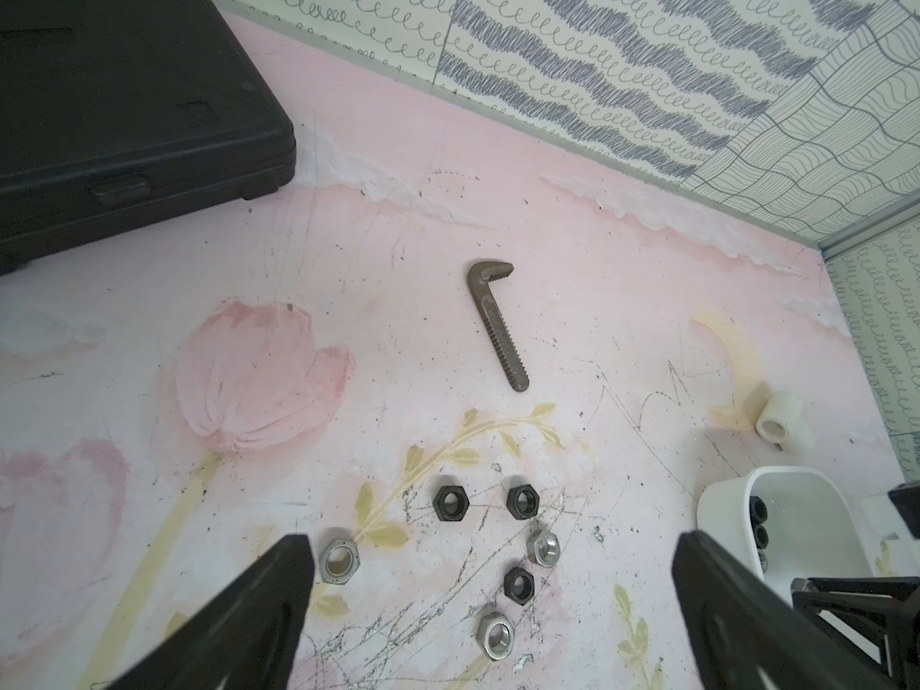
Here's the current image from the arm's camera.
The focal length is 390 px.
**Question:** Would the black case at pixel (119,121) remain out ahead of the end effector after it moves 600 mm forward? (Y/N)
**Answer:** N

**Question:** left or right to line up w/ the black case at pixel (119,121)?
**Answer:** Looks like left.

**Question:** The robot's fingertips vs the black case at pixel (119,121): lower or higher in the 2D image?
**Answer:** The robot's fingertips are lower in the 2D image.

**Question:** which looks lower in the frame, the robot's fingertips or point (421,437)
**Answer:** The robot's fingertips are lower in the frame.

